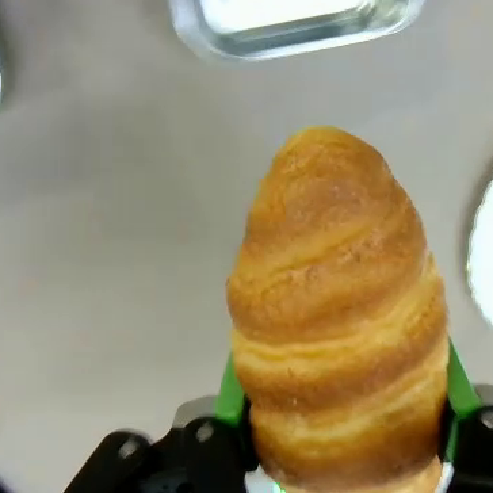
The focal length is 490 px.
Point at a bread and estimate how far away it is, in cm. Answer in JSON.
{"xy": [336, 297], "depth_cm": 9.9}
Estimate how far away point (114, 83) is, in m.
0.282
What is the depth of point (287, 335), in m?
0.102
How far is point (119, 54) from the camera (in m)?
0.276
